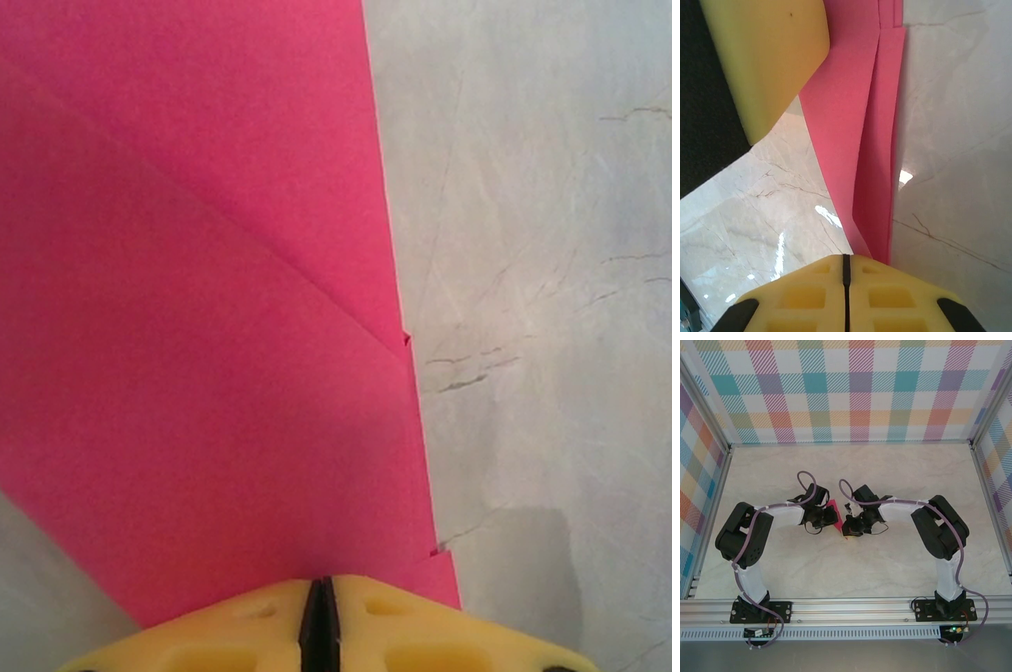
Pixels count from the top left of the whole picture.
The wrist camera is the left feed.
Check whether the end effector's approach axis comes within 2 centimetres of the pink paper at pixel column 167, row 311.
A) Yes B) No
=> B
